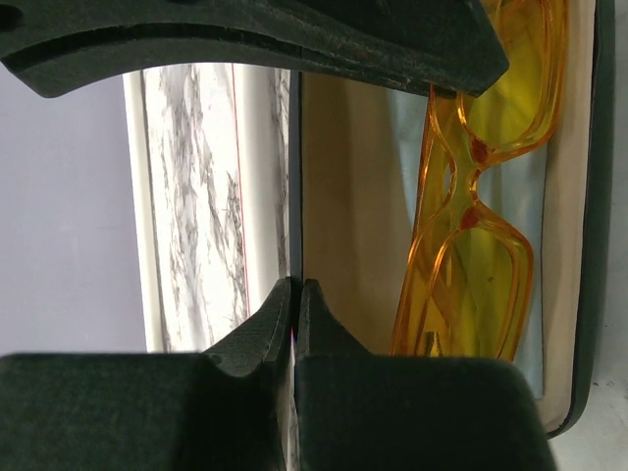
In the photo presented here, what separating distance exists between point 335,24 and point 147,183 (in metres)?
0.565

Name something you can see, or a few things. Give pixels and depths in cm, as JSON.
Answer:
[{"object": "yellow-orange sunglasses", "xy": [471, 245], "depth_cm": 14.0}, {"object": "open black oval case", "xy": [587, 196], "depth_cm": 12.3}]

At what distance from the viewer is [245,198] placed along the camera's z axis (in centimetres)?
27.2

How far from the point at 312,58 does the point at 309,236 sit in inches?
2.43

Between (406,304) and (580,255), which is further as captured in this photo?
(406,304)

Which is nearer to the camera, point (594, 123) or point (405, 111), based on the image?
point (594, 123)

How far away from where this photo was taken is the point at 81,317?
563mm

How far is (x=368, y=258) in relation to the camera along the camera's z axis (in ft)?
0.502

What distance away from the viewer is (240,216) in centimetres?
34.3

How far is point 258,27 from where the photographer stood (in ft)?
0.283

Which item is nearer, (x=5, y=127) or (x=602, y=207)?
(x=602, y=207)

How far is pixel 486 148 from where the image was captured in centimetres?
13.2

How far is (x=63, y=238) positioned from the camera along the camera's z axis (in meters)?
0.547

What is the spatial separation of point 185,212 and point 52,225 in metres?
0.228

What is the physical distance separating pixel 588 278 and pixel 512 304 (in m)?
0.025

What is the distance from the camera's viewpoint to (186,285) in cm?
49.0

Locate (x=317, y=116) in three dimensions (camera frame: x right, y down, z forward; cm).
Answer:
(0.0, -4.5, 13.9)

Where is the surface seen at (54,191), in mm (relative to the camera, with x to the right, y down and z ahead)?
(-372, -68, 539)
